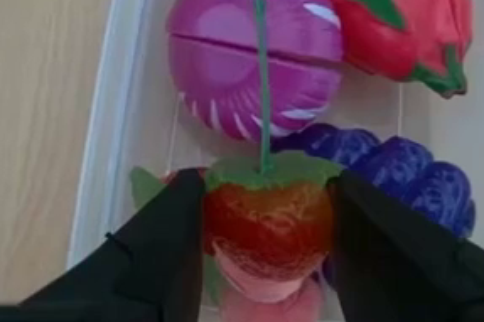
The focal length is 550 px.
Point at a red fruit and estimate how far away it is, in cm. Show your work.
Location: (267, 225)
Opposite edges: (266, 190), (268, 279)
Apparent span = sqrt((268 - 266)^2 + (279 - 190)^2) = 89 px
True span: about 1.7 cm
Depth = focal length * true span / apparent span = 550 * 1.7 / 89 = 10.5 cm
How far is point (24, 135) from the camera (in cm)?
18.1
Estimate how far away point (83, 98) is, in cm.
18.6
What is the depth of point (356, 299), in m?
0.086
